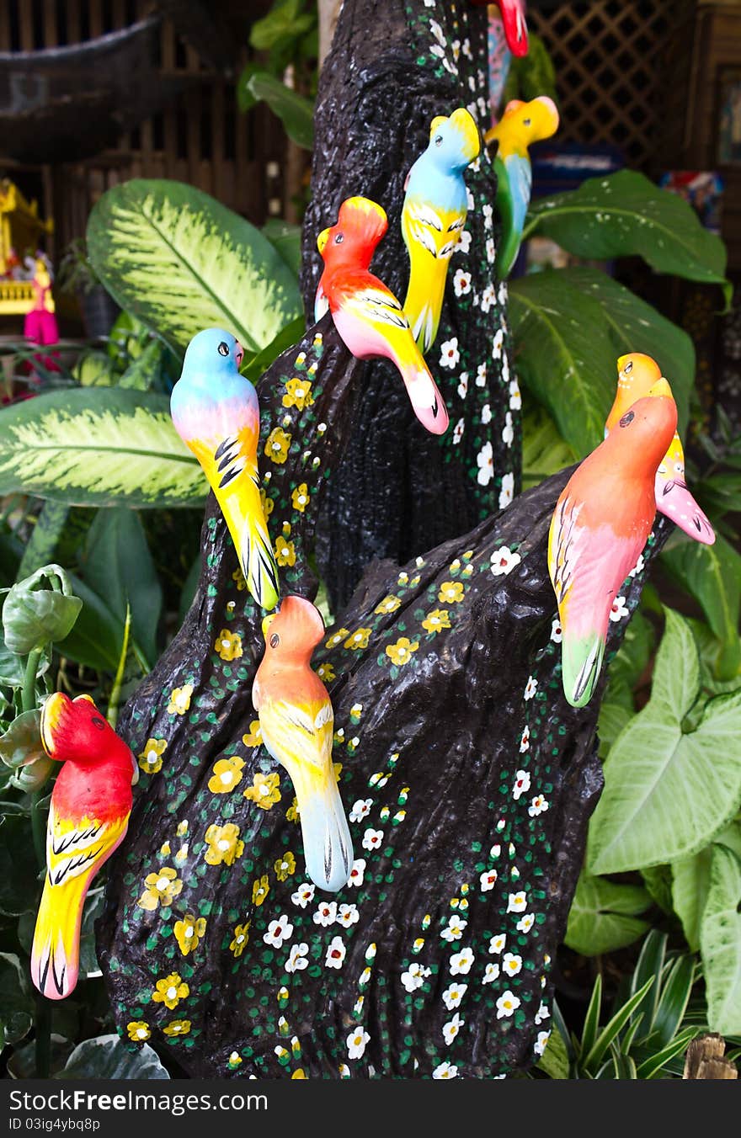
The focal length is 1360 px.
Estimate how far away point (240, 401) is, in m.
0.778
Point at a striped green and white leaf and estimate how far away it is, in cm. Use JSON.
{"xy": [190, 263], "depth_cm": 128.6}
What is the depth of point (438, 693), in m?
0.841
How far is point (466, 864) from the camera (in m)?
0.904
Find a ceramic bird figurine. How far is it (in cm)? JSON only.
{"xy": [605, 532], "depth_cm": 71.6}
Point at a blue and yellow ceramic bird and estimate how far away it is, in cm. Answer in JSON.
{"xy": [226, 449], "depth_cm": 77.5}
